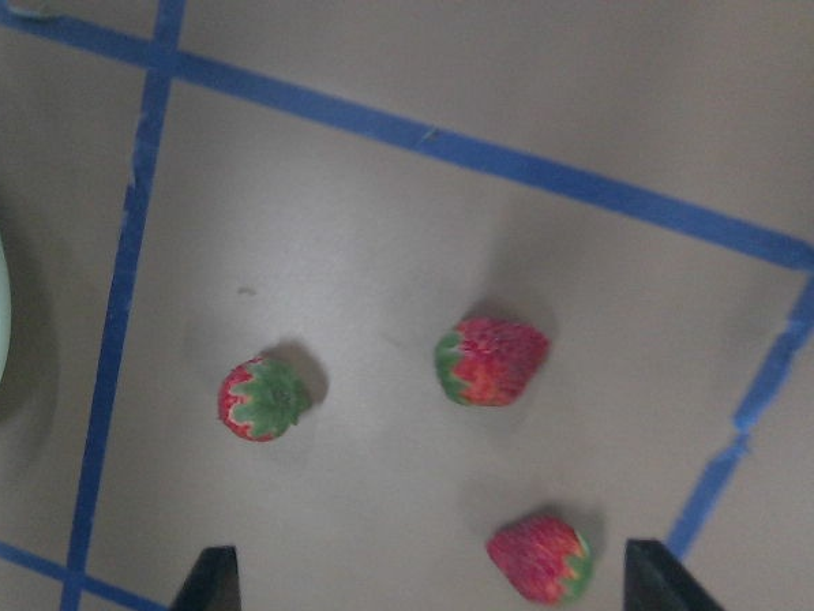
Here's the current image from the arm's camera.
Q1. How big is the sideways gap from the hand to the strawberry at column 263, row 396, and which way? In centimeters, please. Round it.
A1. Best guess: 5 centimetres to the left.

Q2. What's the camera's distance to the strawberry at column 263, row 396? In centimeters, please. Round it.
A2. Around 23 centimetres.

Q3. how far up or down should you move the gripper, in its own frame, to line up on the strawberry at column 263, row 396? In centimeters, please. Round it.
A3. 3 centimetres up in the tool frame.

